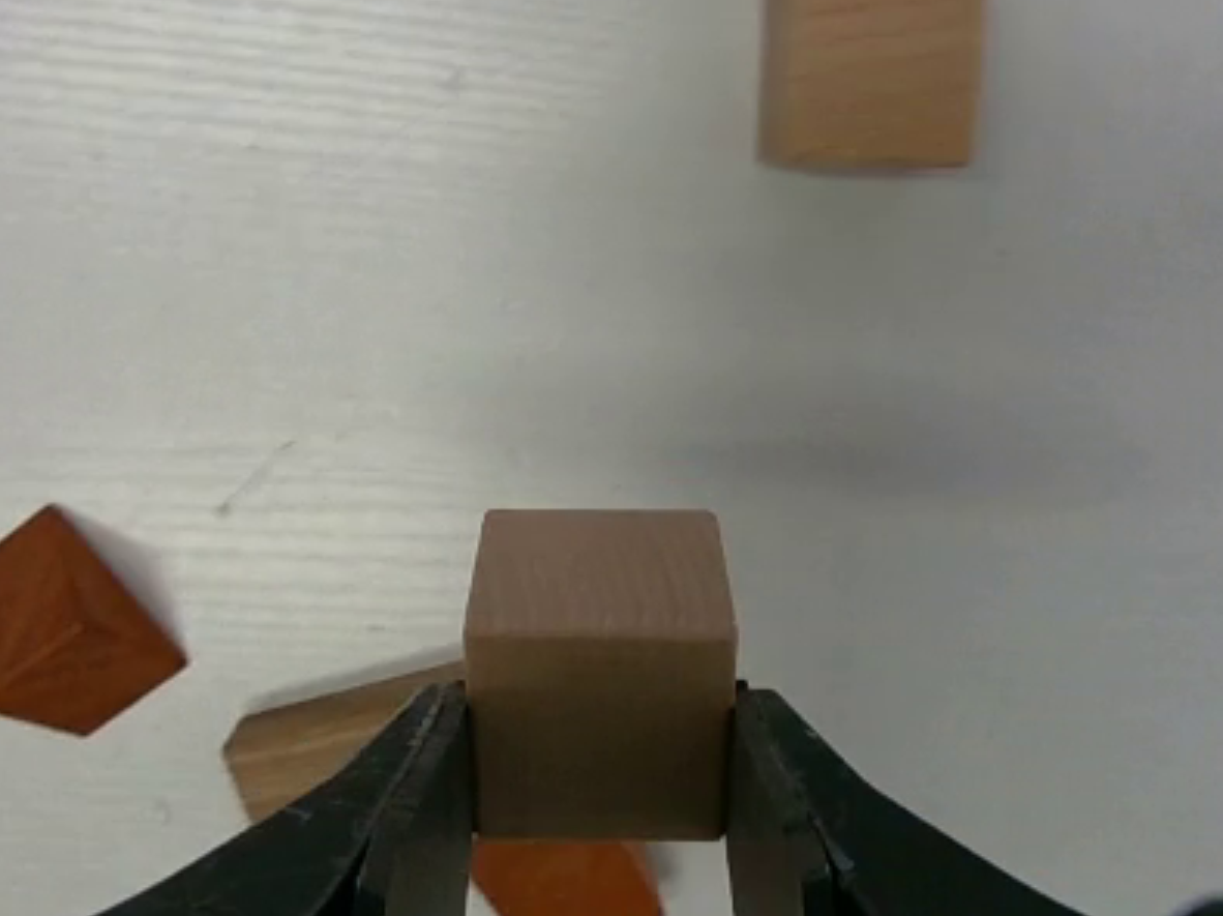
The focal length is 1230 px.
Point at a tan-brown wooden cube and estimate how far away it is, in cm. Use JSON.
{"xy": [600, 641], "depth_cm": 13.2}
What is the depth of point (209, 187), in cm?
21.4
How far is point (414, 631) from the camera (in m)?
0.240
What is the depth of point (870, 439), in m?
0.230
